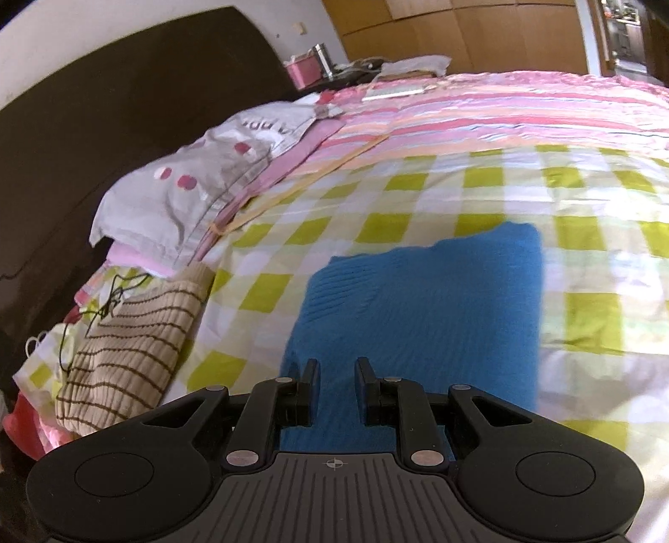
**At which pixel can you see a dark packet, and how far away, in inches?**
I don't see a dark packet.

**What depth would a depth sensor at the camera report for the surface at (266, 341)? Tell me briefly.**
Its depth is about 12.1 in.

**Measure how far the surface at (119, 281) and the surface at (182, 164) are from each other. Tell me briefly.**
The distance is about 10.8 in.

